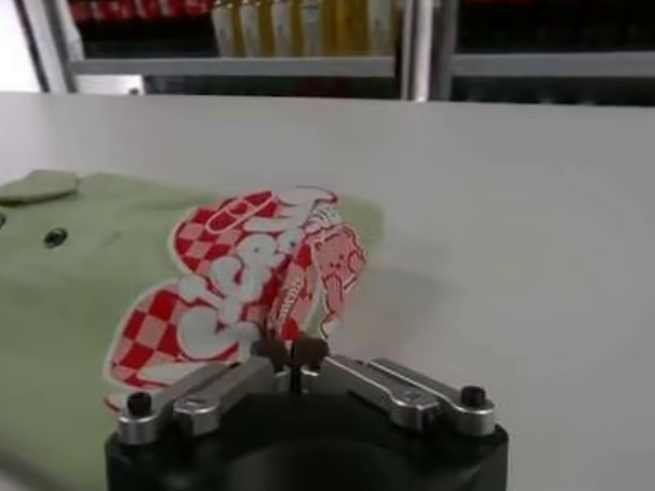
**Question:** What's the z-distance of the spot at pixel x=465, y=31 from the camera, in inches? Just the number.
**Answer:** 39.5

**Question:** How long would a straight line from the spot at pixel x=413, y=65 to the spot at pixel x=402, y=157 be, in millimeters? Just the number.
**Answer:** 565

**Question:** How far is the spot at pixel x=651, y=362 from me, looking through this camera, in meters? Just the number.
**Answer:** 0.244

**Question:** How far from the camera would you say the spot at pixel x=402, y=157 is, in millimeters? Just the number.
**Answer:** 448

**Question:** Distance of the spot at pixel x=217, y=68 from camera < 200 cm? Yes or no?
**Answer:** Yes

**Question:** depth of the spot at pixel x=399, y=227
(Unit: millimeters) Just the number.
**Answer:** 352

